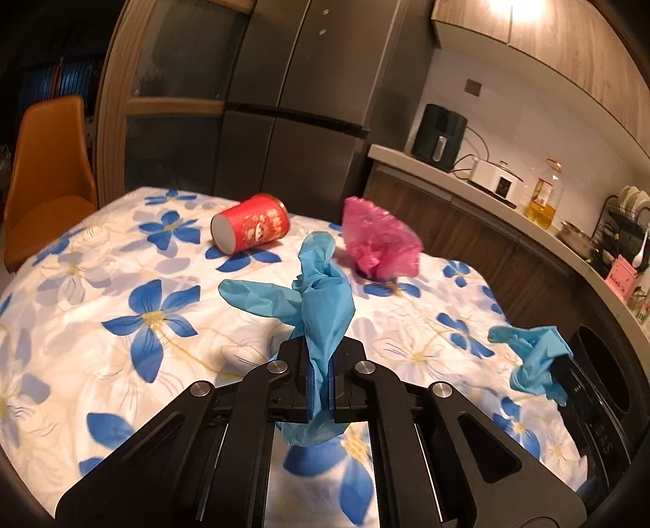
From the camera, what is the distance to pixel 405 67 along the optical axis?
731 mm

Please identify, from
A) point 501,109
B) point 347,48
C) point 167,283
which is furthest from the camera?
point 501,109

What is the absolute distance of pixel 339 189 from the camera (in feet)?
2.715

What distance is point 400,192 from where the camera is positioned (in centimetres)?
85.1

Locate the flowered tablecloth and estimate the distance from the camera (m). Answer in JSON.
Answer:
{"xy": [122, 284], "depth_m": 0.187}

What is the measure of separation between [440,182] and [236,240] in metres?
0.738

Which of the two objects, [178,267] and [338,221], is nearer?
[178,267]

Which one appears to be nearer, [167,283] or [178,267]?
[167,283]

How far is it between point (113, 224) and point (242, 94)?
91.6cm

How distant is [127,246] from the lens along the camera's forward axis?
0.235 m

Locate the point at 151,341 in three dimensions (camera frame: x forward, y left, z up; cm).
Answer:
(15.7, 13.7, -6.7)

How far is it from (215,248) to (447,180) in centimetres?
76.1

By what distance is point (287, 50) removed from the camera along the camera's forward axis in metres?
0.703

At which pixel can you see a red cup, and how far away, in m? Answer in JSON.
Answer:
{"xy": [252, 228], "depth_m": 0.283}

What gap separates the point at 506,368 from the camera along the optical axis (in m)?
0.244

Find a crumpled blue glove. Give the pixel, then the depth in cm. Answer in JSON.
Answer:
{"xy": [321, 301], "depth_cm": 10.1}

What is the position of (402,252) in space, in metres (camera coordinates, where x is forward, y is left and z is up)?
(0.304, -0.102, 0.008)

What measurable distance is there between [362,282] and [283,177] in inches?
28.34

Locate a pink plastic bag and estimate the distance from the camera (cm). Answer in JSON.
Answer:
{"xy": [378, 244], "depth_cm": 31.1}

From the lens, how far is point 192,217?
13.54 inches

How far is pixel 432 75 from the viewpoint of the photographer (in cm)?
101.0

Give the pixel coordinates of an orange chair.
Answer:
(45,175)
